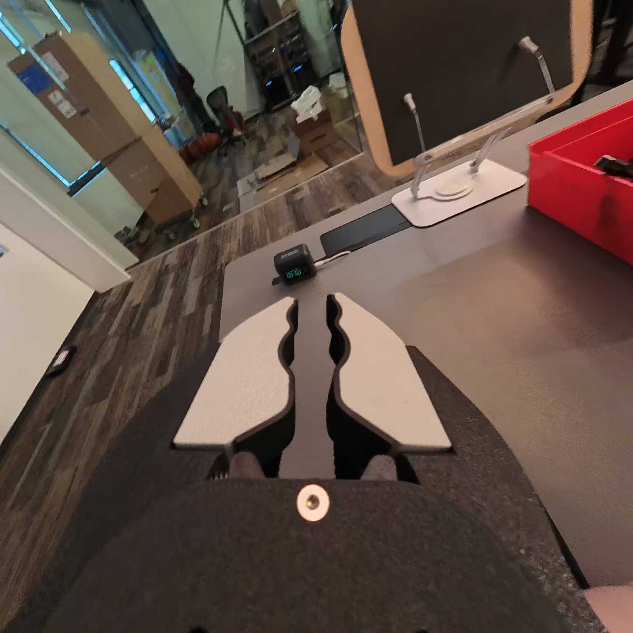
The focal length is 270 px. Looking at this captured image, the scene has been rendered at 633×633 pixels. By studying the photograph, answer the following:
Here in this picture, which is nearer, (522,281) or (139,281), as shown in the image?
(522,281)

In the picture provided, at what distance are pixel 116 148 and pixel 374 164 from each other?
2348 mm

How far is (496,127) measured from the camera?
413mm

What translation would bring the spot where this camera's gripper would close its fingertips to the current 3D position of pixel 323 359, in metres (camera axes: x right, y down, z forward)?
(0.013, 0.078, 0.286)

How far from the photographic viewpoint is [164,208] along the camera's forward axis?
288.3 cm

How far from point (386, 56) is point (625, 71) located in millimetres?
2868

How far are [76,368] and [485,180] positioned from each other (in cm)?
286.8

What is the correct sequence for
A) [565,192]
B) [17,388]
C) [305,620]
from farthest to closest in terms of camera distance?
[17,388] > [565,192] > [305,620]

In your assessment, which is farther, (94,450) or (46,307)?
(46,307)

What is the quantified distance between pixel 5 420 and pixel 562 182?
119.93 inches

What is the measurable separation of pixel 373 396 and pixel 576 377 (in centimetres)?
35.3

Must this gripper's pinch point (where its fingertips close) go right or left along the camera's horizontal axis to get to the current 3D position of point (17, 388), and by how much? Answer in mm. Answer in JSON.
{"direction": "left", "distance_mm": 2210}

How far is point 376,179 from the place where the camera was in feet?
7.349

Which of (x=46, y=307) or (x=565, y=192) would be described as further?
(x=46, y=307)

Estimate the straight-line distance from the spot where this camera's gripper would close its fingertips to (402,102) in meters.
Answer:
0.439

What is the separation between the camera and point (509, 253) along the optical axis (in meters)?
0.429

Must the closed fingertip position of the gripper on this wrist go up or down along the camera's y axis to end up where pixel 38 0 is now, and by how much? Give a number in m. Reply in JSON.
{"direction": "up", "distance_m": 4.754}

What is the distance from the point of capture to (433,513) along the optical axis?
48 mm

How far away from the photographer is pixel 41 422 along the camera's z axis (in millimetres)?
1853

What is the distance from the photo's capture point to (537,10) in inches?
14.66

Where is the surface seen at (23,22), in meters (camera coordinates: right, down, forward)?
(-3.949, -3.963, 3.576)

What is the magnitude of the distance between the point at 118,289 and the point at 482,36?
11.077ft

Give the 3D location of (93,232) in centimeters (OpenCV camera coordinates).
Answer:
(-235.4, -88.4, 279.9)

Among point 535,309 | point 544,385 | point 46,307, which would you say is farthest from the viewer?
point 46,307

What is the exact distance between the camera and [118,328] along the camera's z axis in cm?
229.4

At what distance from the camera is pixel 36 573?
116.7cm

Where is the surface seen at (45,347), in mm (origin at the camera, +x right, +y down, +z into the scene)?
(-2290, 266, 2243)
